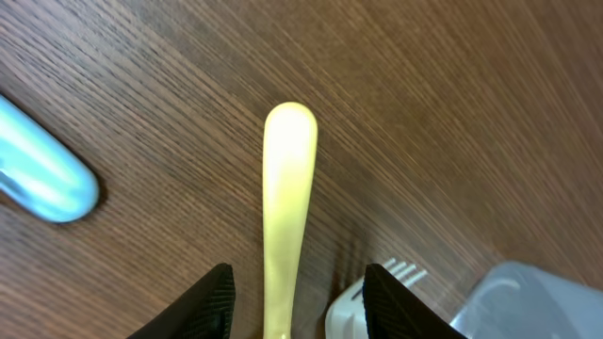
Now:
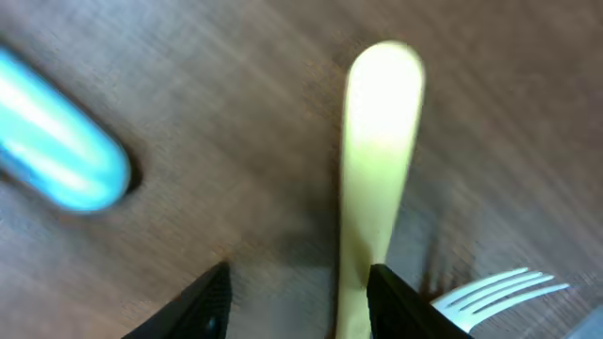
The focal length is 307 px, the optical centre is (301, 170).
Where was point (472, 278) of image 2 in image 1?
hidden
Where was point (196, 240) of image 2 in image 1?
[147, 248]
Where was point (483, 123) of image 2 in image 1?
[367, 157]
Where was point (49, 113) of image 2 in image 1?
[39, 147]
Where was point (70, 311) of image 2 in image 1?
[32, 312]
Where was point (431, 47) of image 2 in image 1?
[324, 105]
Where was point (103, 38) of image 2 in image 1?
[84, 95]
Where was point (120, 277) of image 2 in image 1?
[80, 280]
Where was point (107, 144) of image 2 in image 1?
[82, 171]
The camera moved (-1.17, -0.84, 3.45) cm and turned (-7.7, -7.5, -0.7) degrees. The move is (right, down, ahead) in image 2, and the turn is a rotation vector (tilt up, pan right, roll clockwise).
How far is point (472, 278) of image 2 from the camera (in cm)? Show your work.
Same point in image 1: hidden, so can't triangulate
Depth by eye ≈ 11.7 cm
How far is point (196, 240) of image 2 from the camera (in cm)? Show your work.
Same point in image 1: (147, 248)
Lens distortion: small
With the camera's turn undone = (147, 248) rotated by (7.7, 7.5, 0.7) degrees = (197, 201)
Disparity in y = 201 - 240 = -39 px
Pixels from centre = 201 - 170 = 31 px
Depth = (focal length · move down - pixels from centre · move ahead) / disparity = (307 · (-0.84) - 31 · 3.45) / (-39) = (-257.88 - 106.95) / (-39) = -364.83 / (-39) = 9.4 cm
